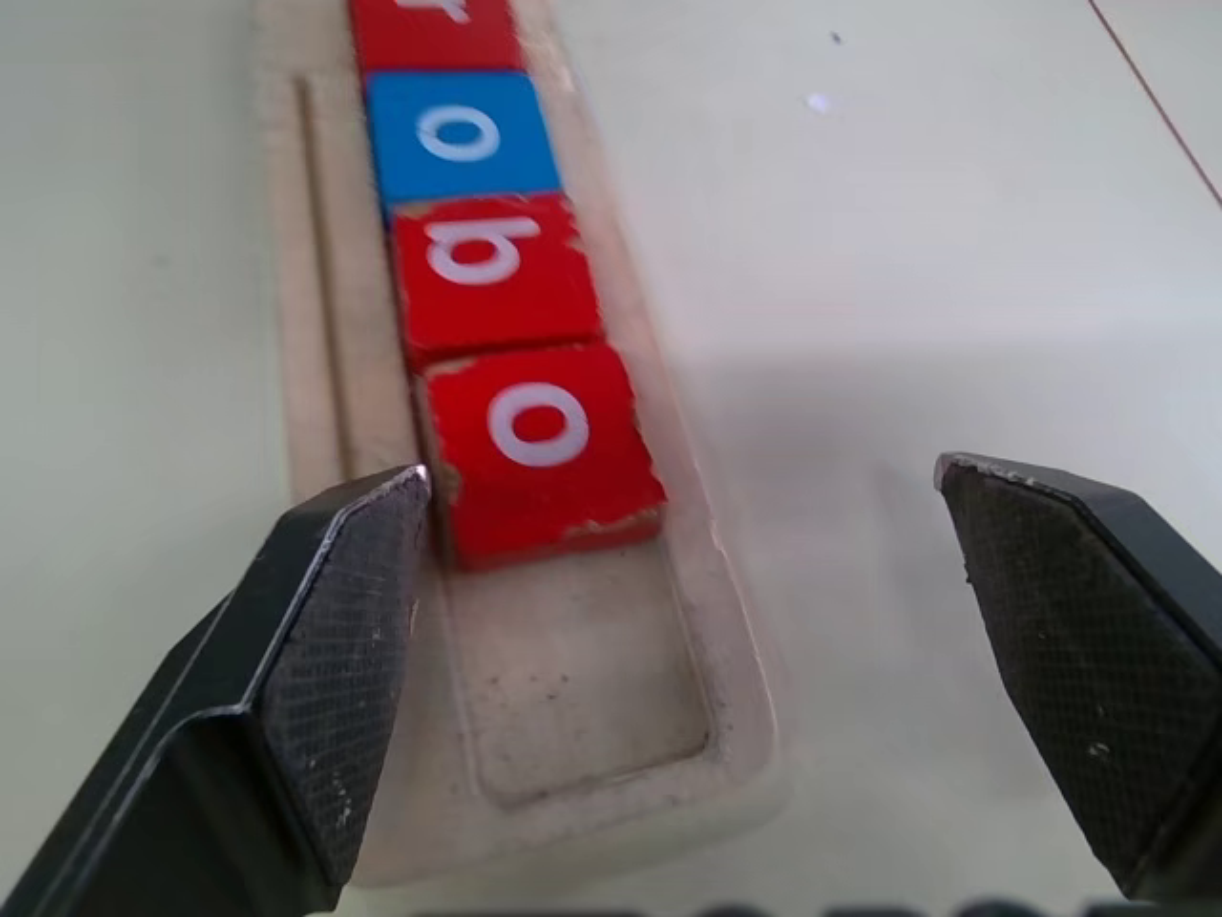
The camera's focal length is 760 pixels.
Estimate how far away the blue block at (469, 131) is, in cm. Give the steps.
Actual size ≈ 3.1 cm
Endpoints: (374, 143), (542, 122)
Size in the image = sqrt((542 - 374)^2 + (143 - 122)^2) = 169 px
Depth = focal length * actual size / size in the image = 760 * 3.1 / 169 = 13.9 cm
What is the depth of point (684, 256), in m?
0.146
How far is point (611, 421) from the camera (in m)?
0.113
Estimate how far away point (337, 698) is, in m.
0.068
